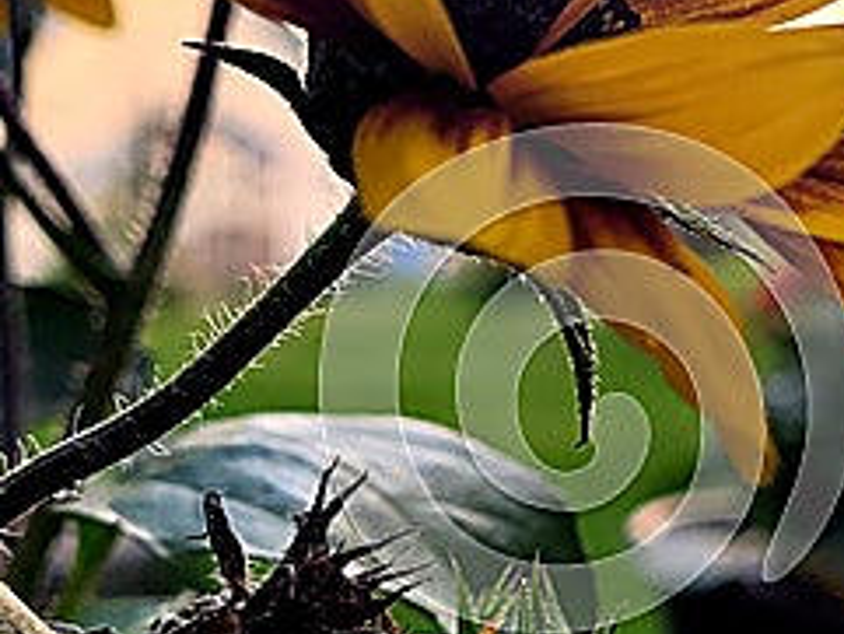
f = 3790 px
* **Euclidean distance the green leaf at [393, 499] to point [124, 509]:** 41 millimetres
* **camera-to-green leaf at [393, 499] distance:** 515 millimetres
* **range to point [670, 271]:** 385 millimetres
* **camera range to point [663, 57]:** 347 millimetres
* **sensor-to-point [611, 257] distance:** 378 millimetres
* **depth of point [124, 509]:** 530 millimetres
